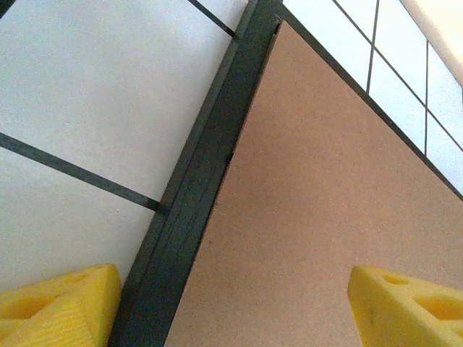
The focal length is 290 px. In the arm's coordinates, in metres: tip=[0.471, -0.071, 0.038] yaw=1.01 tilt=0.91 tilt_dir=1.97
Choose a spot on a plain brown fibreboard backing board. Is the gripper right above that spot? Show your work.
Plain brown fibreboard backing board: at (325, 193)
Spot straight below the gripper: (201, 274)
Error right in the image: about 0.082 m
Error up in the image: about 0.040 m
Image right, in the arm's axes = (cos(yaw), sin(yaw)) = (cos(1.01), sin(1.01)) = (0.532, 0.847)
Image up, in the arm's axes = (-sin(yaw), cos(yaw)) = (-0.847, 0.532)
Move = error right * image right + error up * image up = 0.082 * (0.532, 0.847) + 0.040 * (-0.847, 0.532) = (0.010, 0.091) m
Goal = tip + move = (0.471, -0.071) + (0.010, 0.091) = (0.481, 0.020) m
Distance to move = sqrt(0.010^2 + 0.091^2) = 0.092 m
Lined up (within 0.02 m)? 0.092 >= 0.02, so no
